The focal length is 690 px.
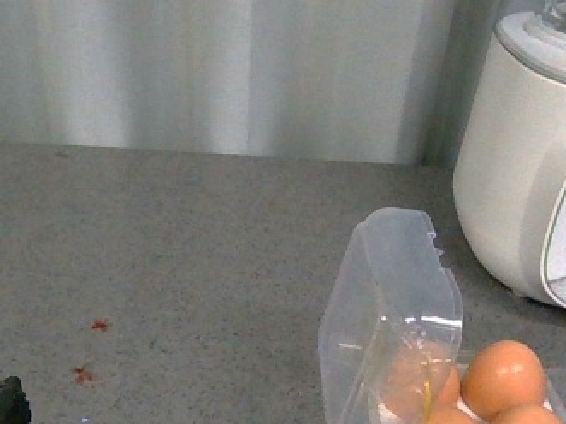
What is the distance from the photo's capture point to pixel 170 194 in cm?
62.3

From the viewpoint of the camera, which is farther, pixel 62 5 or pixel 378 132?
pixel 378 132

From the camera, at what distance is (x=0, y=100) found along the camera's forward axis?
685 mm

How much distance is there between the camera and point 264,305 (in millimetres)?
479

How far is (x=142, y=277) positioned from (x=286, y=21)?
0.974 ft

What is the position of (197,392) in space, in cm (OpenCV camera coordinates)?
(-5.1, 10.7, 39.6)

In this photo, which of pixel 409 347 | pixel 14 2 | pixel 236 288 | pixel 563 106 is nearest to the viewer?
pixel 409 347

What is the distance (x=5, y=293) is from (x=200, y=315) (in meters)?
0.139

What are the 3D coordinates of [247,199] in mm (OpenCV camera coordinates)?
(-33, -11, 625)

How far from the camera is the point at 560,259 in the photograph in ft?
1.475

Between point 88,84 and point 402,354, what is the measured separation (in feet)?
1.685

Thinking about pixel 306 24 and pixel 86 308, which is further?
pixel 306 24

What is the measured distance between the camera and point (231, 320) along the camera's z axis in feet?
1.509

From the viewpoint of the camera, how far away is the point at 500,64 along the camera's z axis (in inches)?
19.36

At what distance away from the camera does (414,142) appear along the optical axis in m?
0.714

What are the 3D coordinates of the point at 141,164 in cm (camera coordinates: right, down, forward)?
(-14.1, -4.6, 67.5)

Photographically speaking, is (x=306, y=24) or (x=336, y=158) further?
(x=336, y=158)

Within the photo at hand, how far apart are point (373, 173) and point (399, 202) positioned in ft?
0.203

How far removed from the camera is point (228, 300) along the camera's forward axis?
1.574ft

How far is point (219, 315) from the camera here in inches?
18.22

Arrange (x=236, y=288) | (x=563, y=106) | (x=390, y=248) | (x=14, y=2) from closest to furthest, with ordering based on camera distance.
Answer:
(x=390, y=248), (x=563, y=106), (x=236, y=288), (x=14, y=2)

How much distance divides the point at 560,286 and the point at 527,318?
0.143 ft

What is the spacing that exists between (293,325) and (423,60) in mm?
335
